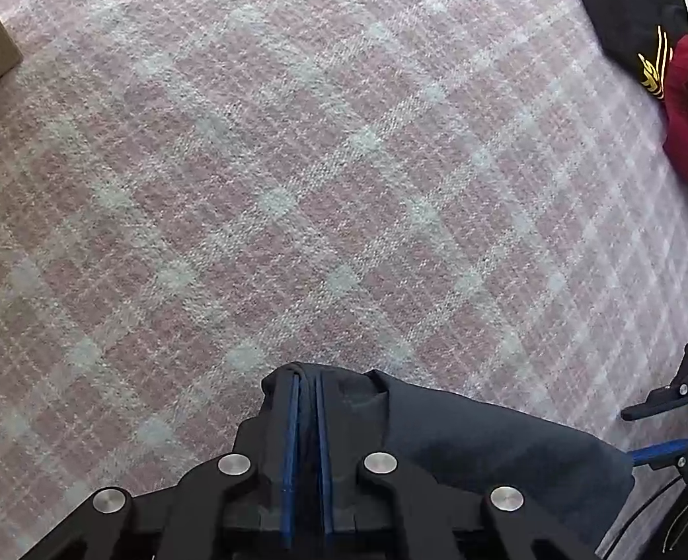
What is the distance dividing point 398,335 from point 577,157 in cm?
14.8

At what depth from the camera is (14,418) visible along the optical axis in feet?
0.357

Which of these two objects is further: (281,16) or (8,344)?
(281,16)

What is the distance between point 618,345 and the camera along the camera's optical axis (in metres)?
0.209

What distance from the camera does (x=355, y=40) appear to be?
0.154m

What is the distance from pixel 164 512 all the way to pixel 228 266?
0.089 meters

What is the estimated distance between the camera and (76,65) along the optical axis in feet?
0.383

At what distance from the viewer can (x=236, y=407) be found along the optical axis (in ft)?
0.450

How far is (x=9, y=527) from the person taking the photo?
103 millimetres

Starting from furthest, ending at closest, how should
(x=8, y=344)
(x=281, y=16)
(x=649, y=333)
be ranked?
(x=649, y=333), (x=281, y=16), (x=8, y=344)

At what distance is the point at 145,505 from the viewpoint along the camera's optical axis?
66mm

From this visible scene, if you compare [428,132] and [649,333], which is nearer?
[428,132]

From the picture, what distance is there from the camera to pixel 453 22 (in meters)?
0.171

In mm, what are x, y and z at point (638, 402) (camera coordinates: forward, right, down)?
(221, 208, 85)

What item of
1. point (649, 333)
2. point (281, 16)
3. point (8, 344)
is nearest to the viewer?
point (8, 344)

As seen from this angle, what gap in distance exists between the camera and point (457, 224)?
0.549 feet

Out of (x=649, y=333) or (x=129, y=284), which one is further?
(x=649, y=333)

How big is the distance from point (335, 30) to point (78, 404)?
18.0 centimetres

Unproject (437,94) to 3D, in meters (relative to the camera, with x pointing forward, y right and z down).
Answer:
(0.166, 0.043, -0.082)

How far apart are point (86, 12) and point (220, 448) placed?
18.4cm

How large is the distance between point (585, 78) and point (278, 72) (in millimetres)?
198

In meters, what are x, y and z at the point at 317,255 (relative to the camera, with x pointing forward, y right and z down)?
(0.147, -0.010, -0.009)
